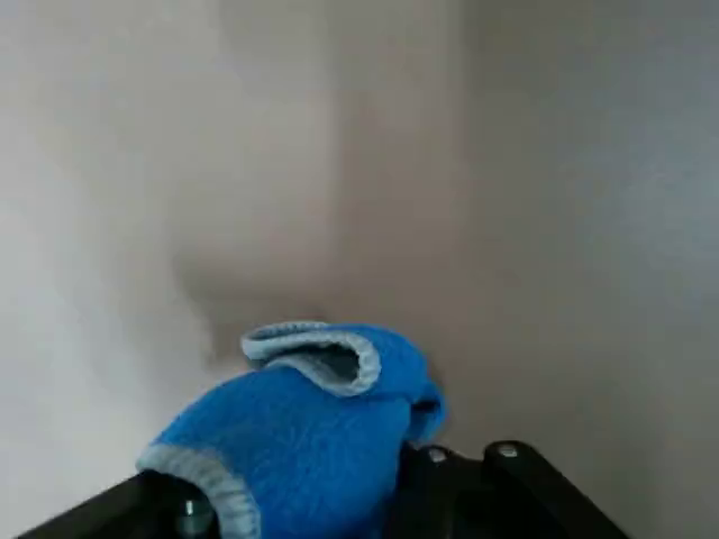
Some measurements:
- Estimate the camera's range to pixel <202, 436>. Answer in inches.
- 3.7 inches
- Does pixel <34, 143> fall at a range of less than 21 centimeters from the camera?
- yes
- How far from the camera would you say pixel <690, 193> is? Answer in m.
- 0.147 meters
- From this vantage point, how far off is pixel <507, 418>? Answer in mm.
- 171 millimeters
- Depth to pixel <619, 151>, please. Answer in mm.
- 139 millimeters
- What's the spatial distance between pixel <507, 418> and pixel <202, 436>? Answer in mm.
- 122 millimeters
